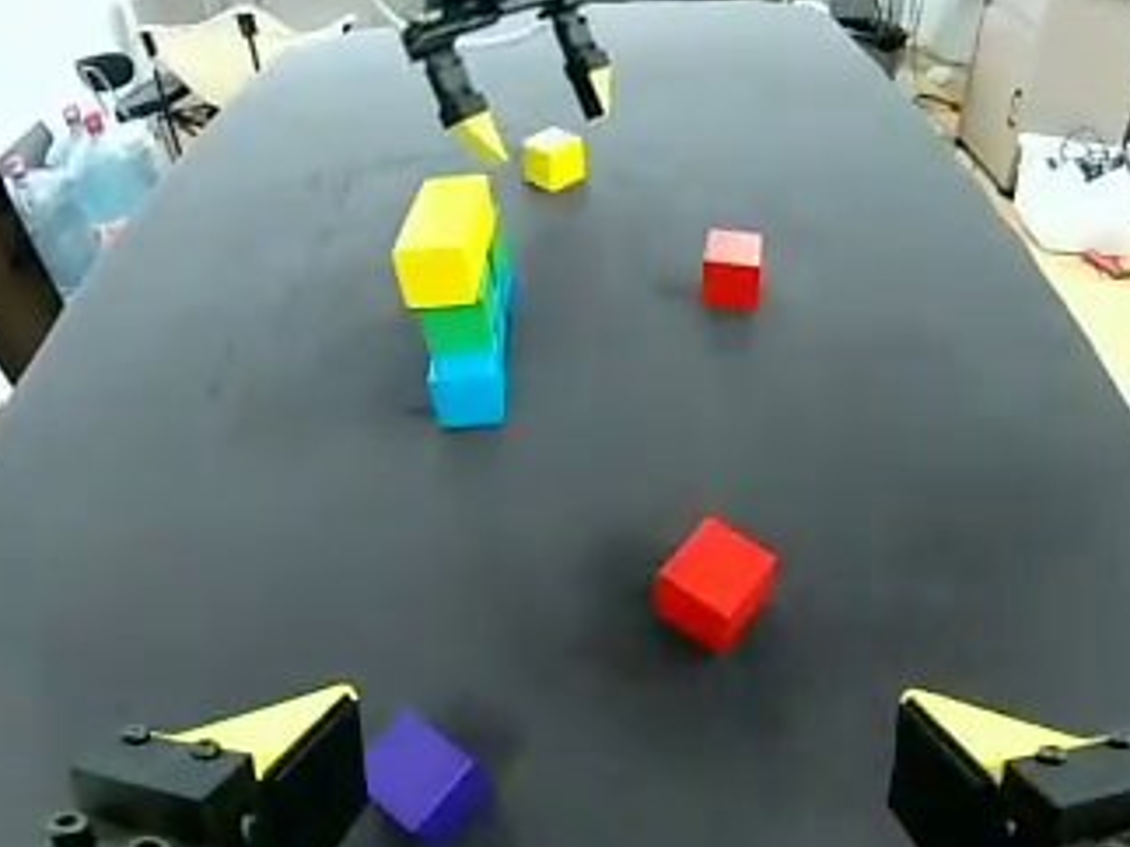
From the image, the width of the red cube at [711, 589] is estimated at 3.4 centimetres.
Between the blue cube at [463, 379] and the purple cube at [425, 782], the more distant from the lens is the blue cube.
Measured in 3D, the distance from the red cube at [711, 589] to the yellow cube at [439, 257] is 16.7 centimetres.
